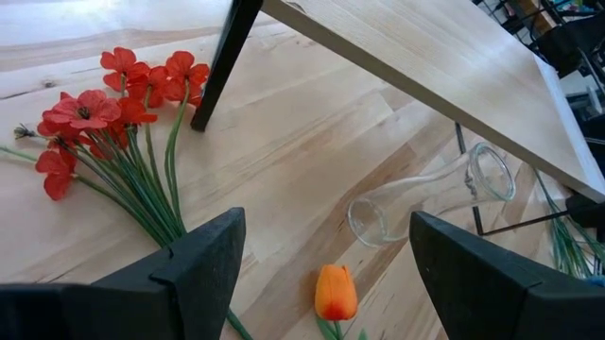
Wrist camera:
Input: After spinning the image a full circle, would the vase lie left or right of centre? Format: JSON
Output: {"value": "right"}
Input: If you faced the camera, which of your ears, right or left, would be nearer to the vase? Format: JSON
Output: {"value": "left"}
